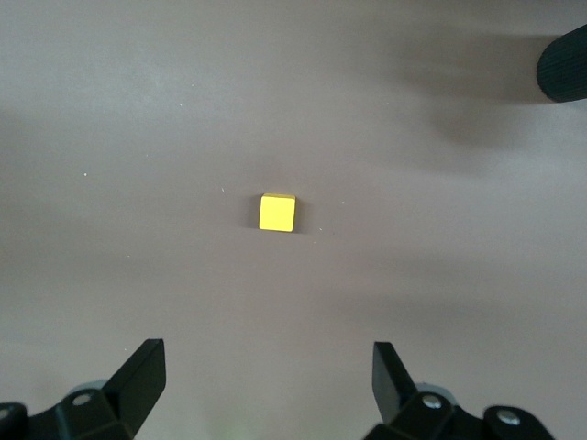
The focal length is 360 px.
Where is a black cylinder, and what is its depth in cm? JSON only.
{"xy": [564, 64], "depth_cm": 46.9}
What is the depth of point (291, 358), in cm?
61.9
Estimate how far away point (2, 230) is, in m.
0.577
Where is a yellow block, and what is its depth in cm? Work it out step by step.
Position in the image: (276, 213)
Edges: (276, 231), (278, 194)
Size in pixels = √((278 − 276)² + (231 − 194)²) = 37 px
Physical size ≈ 5.5 cm
Distance = focal length × physical size / size in pixels = 360 × 5.5 / 37 = 53.5 cm
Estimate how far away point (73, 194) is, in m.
0.566
